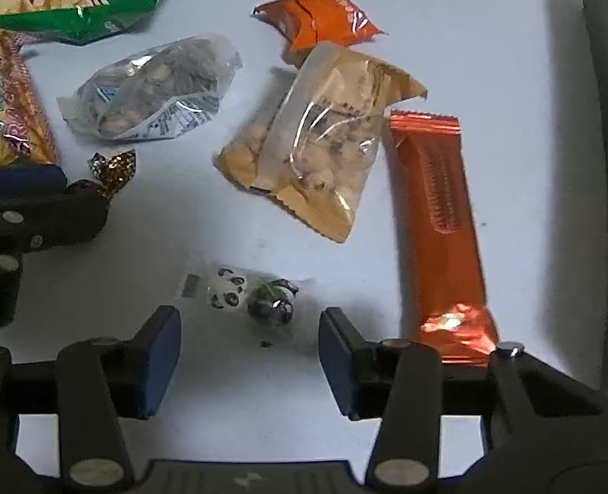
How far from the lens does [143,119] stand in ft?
0.700

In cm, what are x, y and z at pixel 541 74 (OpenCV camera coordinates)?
(14.0, -9.6, 26.5)

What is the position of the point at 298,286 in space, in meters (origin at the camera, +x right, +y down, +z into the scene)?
(-0.002, 0.015, 0.192)

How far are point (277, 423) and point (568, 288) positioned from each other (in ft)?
0.408

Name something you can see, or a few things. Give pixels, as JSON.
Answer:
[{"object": "tiny clear-wrapped panda-print candy", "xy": [252, 299]}]

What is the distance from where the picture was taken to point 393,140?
0.727ft

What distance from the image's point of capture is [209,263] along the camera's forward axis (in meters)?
0.197

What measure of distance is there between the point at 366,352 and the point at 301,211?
103 mm

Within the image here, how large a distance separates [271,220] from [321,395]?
7.6 centimetres

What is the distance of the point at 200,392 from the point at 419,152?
5.07 inches

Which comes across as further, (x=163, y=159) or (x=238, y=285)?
(x=163, y=159)

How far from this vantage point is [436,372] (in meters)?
0.088

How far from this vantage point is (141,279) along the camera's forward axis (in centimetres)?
19.3

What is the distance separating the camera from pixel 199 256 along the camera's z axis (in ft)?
0.653

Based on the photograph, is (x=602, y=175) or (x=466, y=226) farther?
(x=602, y=175)

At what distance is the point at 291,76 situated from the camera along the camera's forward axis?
0.854 ft

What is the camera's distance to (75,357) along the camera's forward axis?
0.085 m

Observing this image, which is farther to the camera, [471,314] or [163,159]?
[163,159]
